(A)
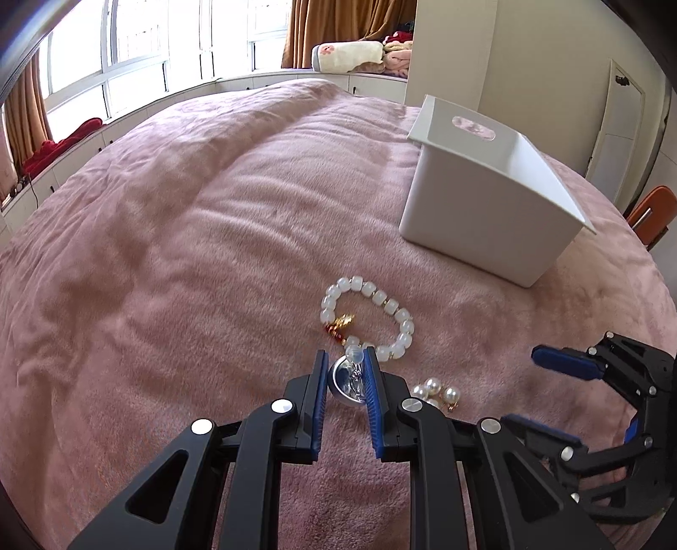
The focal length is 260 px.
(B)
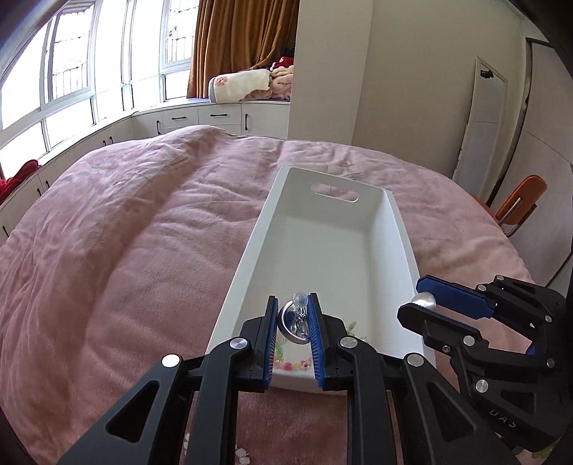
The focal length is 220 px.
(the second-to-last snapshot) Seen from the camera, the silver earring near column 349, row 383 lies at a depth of 11.3 centimeters.
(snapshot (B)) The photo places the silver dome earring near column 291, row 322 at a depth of 11.5 centimeters.
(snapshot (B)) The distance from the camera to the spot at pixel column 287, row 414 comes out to 17.8 centimeters.
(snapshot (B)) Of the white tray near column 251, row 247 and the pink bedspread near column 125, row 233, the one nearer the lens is the white tray.
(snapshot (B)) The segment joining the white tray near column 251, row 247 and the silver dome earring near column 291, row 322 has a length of 10.1 centimeters.
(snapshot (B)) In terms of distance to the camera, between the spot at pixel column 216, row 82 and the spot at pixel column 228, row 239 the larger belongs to the spot at pixel column 216, row 82.
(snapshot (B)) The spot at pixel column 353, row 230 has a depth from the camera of 38.3 centimeters.
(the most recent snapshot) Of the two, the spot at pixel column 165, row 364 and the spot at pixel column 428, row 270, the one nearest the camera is the spot at pixel column 165, row 364.
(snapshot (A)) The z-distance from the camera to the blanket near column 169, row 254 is 18.3 centimeters.
